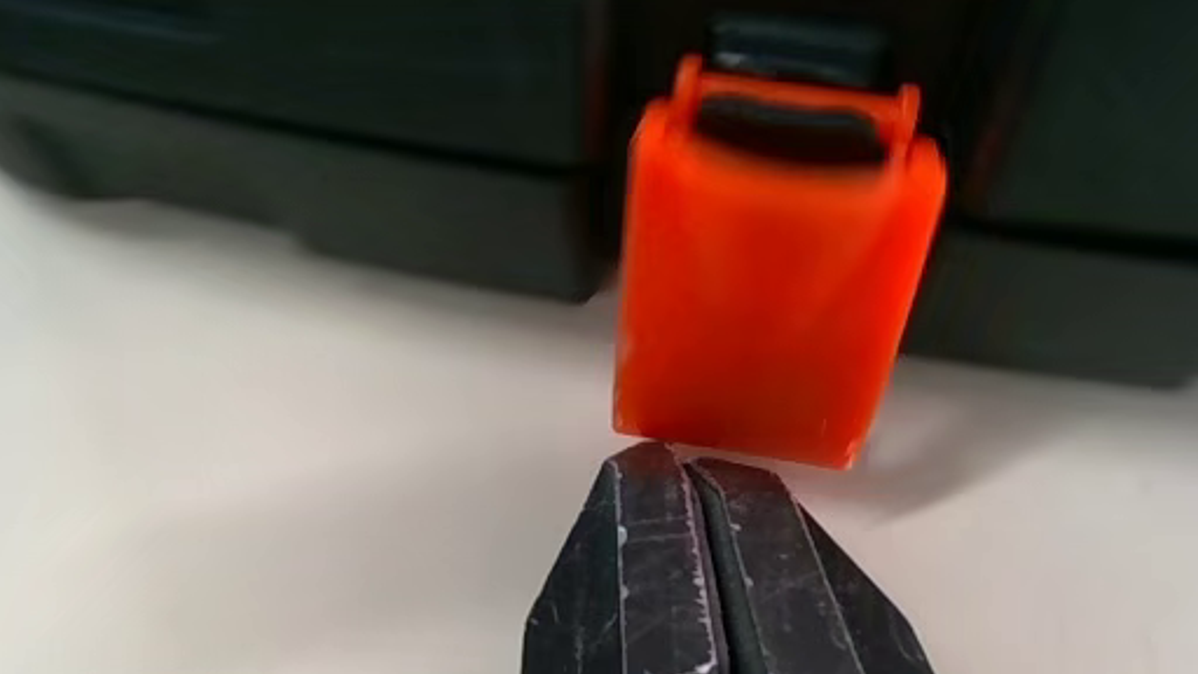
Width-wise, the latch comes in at 2.6 centimeters.
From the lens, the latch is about 7.9 centimeters away.
